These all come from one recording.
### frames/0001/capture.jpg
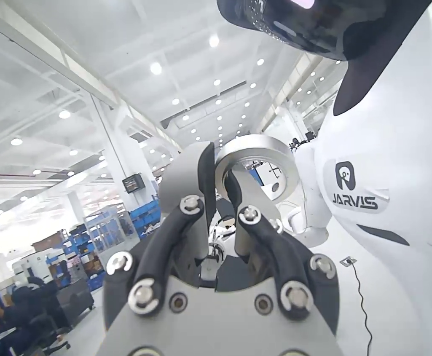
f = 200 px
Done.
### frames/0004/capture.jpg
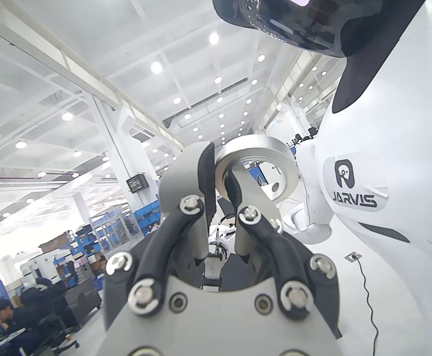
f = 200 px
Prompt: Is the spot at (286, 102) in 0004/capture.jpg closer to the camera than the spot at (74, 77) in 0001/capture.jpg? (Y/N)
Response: N.

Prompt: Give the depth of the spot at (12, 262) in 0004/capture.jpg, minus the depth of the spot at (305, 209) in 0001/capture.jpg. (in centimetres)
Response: 479cm.

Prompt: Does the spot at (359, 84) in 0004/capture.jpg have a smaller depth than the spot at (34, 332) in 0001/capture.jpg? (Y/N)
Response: Y.

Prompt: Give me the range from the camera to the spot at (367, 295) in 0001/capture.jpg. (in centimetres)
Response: 145cm.

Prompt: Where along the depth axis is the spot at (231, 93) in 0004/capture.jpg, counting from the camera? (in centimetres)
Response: 795cm.

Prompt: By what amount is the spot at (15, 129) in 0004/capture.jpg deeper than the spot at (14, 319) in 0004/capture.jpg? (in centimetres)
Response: 247cm.

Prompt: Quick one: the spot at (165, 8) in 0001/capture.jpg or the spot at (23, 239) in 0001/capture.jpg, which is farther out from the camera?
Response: The spot at (23, 239) in 0001/capture.jpg.

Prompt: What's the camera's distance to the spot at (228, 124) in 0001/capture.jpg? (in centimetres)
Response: 875cm.

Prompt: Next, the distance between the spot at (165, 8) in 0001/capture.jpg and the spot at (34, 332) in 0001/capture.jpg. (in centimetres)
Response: 596cm.

